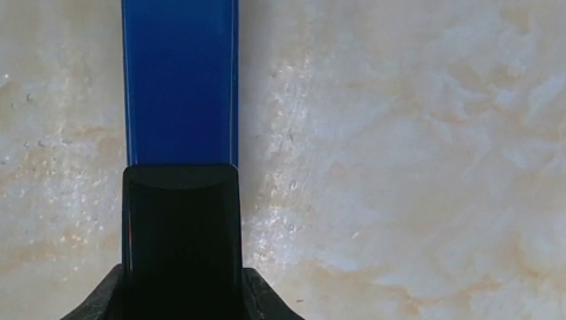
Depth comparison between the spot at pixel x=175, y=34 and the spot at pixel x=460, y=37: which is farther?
The spot at pixel x=460, y=37 is further.
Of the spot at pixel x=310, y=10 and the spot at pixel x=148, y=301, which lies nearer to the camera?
I'd say the spot at pixel x=148, y=301.
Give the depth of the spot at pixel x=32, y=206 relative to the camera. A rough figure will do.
Roughly 18 centimeters.
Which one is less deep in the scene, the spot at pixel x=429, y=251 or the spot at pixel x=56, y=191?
The spot at pixel x=56, y=191 is in front.
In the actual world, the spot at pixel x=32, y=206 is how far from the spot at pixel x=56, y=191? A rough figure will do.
Just about 1 centimeter.
